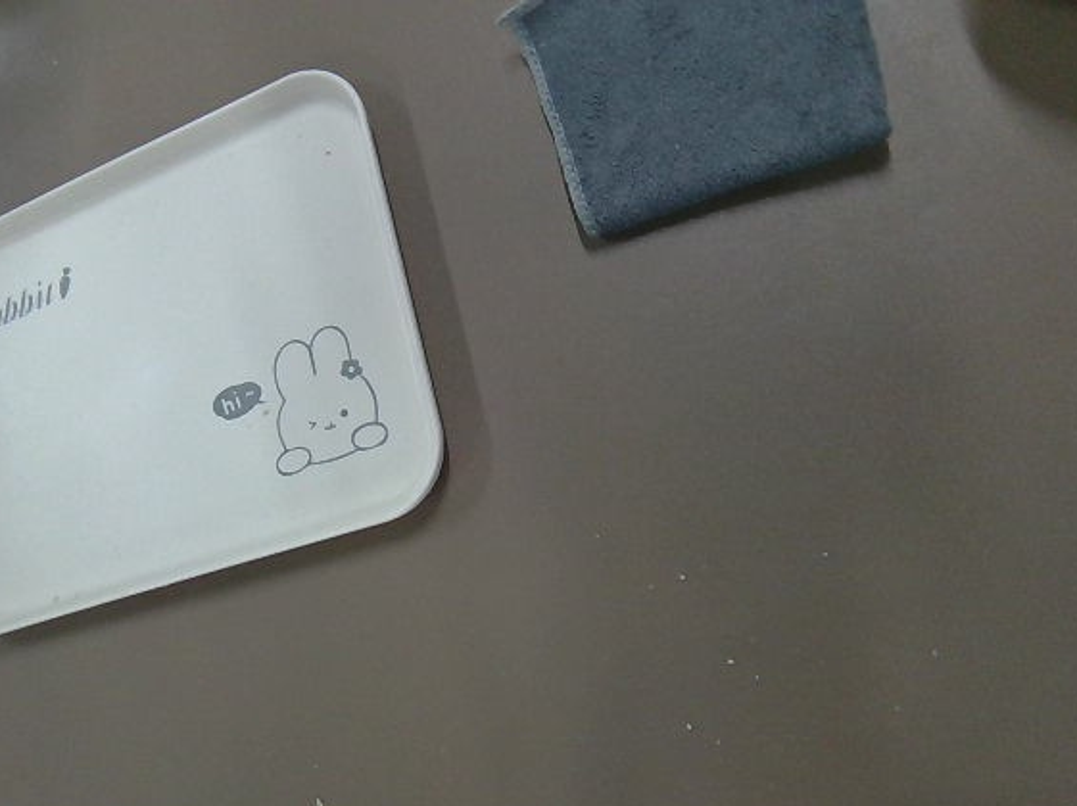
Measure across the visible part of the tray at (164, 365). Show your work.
Physical size ≈ 22.4 cm
Edge pixels: (95, 169), (211, 569)
Apparent size = sqrt((211 - 95)^2 + (569 - 169)^2) = 416 px
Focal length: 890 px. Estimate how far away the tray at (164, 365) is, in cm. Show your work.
Distance = focal length * physical size / apparent size = 890 * 22.4 / 416 = 47.9 cm
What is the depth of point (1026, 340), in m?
0.32
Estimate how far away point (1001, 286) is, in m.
0.32
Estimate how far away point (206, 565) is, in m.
0.43
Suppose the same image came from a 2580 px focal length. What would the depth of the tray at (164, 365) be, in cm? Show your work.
Distance = focal length * physical size / apparent size = 2580 * 22.4 / 416 = 138.9 cm
